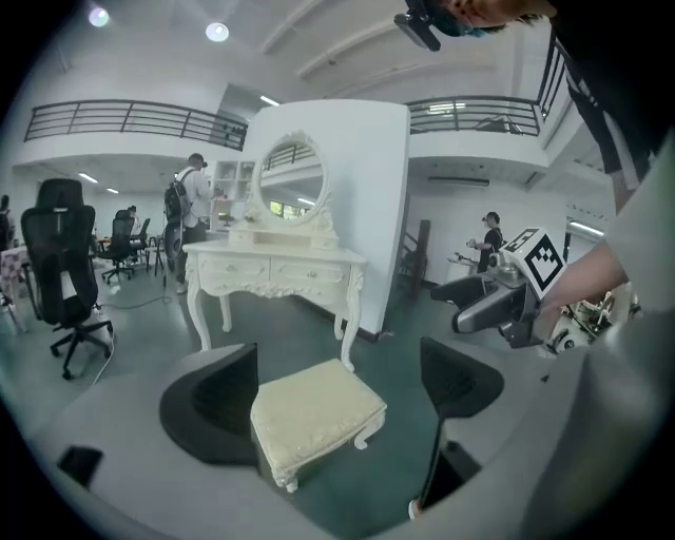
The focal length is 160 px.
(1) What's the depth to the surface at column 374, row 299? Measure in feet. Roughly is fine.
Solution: approx. 4 ft
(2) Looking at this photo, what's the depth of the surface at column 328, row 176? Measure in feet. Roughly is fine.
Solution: approx. 3 ft
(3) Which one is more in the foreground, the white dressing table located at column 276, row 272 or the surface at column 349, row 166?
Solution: the white dressing table located at column 276, row 272
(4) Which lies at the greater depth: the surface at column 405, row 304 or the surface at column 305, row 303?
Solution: the surface at column 405, row 304
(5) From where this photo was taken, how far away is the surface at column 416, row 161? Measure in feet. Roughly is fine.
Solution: approx. 8 ft
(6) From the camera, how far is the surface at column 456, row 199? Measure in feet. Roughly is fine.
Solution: approx. 9 ft
